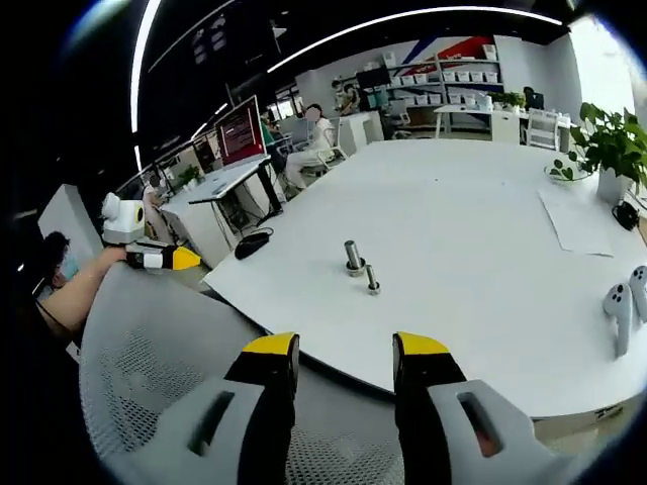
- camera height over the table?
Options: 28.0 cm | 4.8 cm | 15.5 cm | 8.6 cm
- 28.0 cm
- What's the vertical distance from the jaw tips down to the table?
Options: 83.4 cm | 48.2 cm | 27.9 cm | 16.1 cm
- 16.1 cm
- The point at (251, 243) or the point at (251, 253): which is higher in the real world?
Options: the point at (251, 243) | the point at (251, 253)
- the point at (251, 243)
